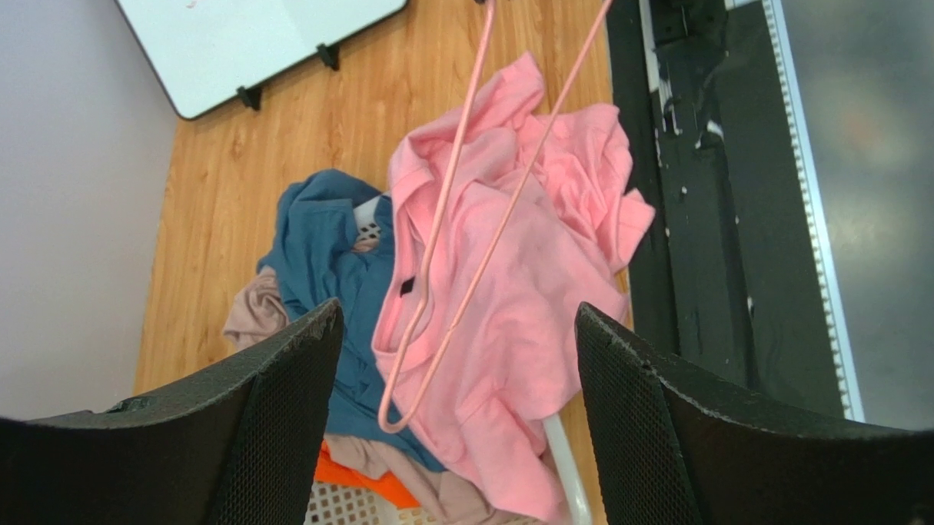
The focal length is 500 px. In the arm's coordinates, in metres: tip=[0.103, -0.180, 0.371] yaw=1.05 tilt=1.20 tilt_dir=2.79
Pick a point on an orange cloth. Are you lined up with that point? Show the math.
Orange cloth: at (333, 473)
Where the gripper would land if lowered straight down: (617, 374)
Error right in the image ≈ -0.265 m
Error up in the image ≈ -0.093 m
Image right, in the arm's axes = (cos(yaw), sin(yaw)) = (cos(1.05), sin(1.05)) = (0.498, 0.867)
Image up, in the arm's axes = (-sin(yaw), cos(yaw)) = (-0.867, 0.498)
Move = error right × image right + error up × image up = -0.265 × (0.498, 0.867) + (-0.093) × (-0.867, 0.498) = (-0.051, -0.276) m
Target = tip + move = (0.103, -0.180) + (-0.051, -0.276) = (0.052, -0.456) m
Length of the move = √((-0.051)² + (-0.276)²) = 0.281 m
Lined up (within 0.02 m)? 0.281 ≥ 0.02, so no
